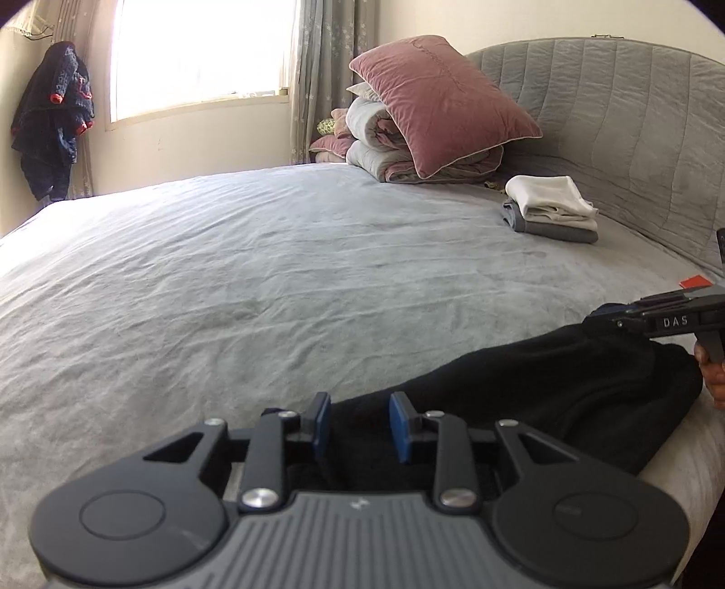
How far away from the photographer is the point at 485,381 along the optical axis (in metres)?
0.20

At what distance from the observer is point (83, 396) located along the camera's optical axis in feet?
0.62

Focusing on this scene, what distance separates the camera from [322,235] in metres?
0.51

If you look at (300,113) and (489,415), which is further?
(300,113)

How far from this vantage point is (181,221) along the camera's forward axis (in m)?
0.62

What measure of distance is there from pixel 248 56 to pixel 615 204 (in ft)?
8.43

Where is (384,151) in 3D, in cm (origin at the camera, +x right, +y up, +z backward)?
(8.2, 56.0, -103.2)

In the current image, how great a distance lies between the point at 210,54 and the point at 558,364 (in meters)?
2.84

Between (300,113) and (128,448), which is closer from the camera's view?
(128,448)

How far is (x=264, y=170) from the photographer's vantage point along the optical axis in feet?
4.38

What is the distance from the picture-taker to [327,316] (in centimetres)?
30.5

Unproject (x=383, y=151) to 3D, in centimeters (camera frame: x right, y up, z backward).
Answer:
(8.0, 55.8, -103.2)

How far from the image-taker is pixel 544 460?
7.8 cm

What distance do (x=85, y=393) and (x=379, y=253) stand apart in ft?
1.26

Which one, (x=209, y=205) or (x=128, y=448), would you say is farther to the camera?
(x=209, y=205)

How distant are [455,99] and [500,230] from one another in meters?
0.51

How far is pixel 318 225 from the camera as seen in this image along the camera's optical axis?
564mm

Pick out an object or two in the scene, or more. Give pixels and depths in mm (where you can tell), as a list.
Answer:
- black garment (535, 390): 200 mm
- red card (696, 282)
- grey headboard (612, 113): 655 mm
- grey bed (281, 281): 368 mm
- dark jacket (50, 118)
